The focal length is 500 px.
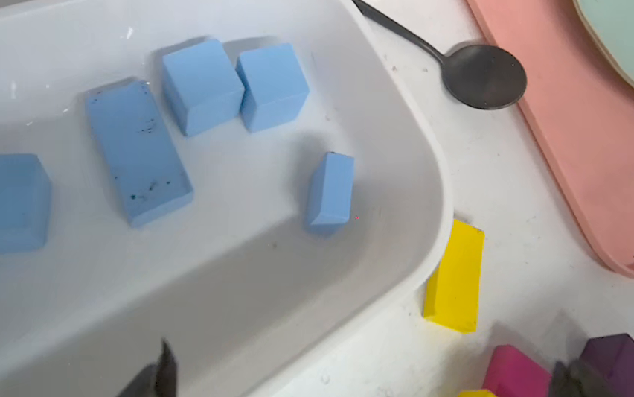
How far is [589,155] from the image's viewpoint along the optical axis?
1.079ft

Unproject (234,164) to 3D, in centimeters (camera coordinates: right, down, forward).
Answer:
(-4.1, -1.8, 26.6)

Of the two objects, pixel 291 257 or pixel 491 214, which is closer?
pixel 291 257

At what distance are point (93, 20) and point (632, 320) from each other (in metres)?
0.33

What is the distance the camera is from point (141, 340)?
23.5cm

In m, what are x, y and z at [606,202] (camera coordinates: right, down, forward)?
(0.191, 0.002, 0.320)

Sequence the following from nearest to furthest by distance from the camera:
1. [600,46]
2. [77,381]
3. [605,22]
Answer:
1. [77,381]
2. [600,46]
3. [605,22]

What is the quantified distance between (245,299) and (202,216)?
0.04 meters

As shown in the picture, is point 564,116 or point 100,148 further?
point 564,116

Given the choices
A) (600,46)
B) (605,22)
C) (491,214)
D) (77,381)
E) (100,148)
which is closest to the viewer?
(77,381)

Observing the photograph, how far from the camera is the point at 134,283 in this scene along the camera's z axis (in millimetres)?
240

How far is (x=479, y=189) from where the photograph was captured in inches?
11.91

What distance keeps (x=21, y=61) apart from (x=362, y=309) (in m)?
0.17

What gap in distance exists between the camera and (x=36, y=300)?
0.23m

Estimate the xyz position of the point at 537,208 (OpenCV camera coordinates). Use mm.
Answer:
(139, 5, 309)

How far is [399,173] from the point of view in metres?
0.25

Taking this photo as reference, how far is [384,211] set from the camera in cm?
26.7

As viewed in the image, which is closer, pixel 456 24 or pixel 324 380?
pixel 324 380

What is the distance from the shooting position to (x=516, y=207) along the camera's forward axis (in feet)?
1.00

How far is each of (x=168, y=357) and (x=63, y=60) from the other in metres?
0.16

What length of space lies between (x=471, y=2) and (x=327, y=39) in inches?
5.55

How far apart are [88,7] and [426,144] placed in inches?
6.12

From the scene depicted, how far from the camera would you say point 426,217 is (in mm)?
231
